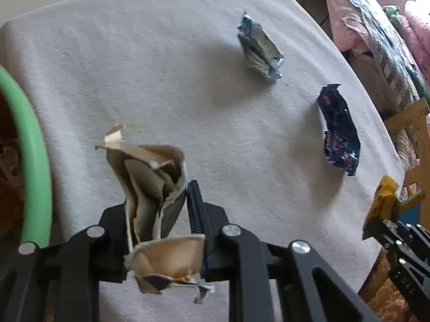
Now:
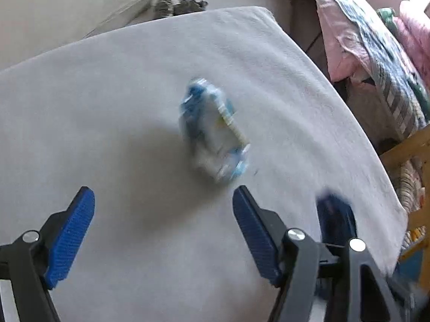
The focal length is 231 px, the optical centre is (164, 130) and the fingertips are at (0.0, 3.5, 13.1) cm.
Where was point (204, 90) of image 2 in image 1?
[252, 21]
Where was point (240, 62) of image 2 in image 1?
[268, 16]
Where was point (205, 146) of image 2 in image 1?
[256, 53]
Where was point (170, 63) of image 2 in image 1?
[219, 7]
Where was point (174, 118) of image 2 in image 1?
[229, 40]
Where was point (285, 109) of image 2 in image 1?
[303, 52]
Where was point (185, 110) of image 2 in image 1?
[239, 30]
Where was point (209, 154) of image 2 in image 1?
[259, 59]
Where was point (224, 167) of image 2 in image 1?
[270, 69]
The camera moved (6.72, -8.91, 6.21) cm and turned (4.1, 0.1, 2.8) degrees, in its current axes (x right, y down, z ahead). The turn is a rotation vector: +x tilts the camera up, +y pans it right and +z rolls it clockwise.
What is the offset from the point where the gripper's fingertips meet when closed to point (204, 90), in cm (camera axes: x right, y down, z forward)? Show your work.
In image 1: (252, 21)
Lens distortion: too large to triangulate
Depth by eye ≈ 19.7 cm
Right of the camera ≈ 3.5 cm
Down from the camera ≈ -3.6 cm
Offset = (right, down, depth) − fingertips = (3.5, -3.6, 19.7) − (0.0, 3.5, 13.1) = (3.5, -7.1, 6.6) cm
If I closed now, would that point be between the fingertips? no
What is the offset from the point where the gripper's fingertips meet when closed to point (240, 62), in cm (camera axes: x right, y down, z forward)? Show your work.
In image 1: (268, 16)
Lens distortion: too large to triangulate
Depth by eye ≈ 28.0 cm
Right of the camera ≈ 9.8 cm
Down from the camera ≈ -8.9 cm
Offset = (right, down, depth) − fingertips = (9.8, -8.9, 28.0) − (0.0, 3.5, 13.1) = (9.8, -12.4, 14.9) cm
If I closed now, would that point be between the fingertips? no
